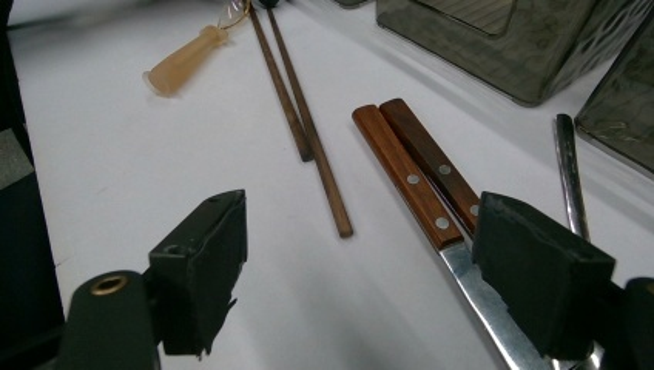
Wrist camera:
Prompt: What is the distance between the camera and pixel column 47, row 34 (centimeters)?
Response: Close to 32.0 centimeters.

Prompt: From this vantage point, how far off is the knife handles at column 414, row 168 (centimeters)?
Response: I'd say 16.9 centimeters.

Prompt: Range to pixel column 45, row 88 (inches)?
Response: I'd say 10.3 inches.

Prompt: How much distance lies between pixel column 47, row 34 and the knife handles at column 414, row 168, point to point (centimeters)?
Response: About 37.3 centimeters apart.

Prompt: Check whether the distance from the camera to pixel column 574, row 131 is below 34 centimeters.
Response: yes

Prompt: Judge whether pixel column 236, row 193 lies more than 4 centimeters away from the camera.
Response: yes

